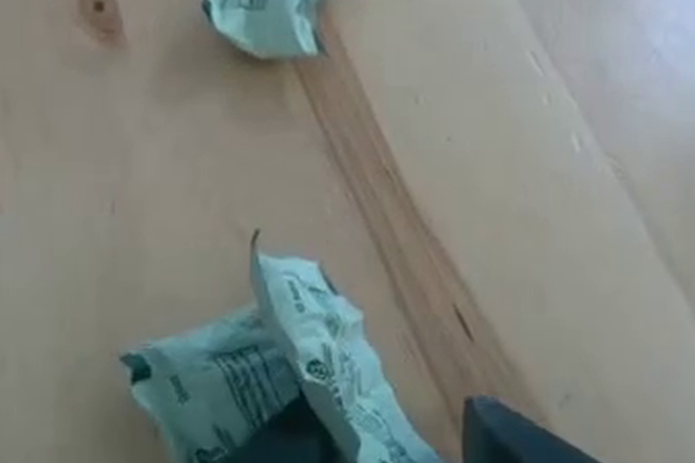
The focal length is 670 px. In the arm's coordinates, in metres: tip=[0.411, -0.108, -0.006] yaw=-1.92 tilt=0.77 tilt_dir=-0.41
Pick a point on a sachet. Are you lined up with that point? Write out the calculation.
Sachet: at (288, 396)
Going straight down, the gripper lands at: (407, 432)
Gap right in the image ≈ -0.019 m
Gap up in the image ≈ 0.004 m
Image right, in the arm's axes = (cos(yaw), sin(yaw)) = (cos(-1.92), sin(-1.92)) = (-0.342, -0.940)
Image up, in the arm's axes = (-sin(yaw), cos(yaw)) = (0.940, -0.342)
Move = gap right · image right + gap up · image up = -0.019 · (-0.342, -0.940) + 0.004 · (0.940, -0.342) = (0.010, 0.016) m
Goal = tip + move = (0.411, -0.108) + (0.010, 0.016) = (0.421, -0.092) m
Distance to move = √(0.010² + 0.016²) = 0.019 m
Lined up (within 0.02 m)? 0.019 < 0.02, so yes
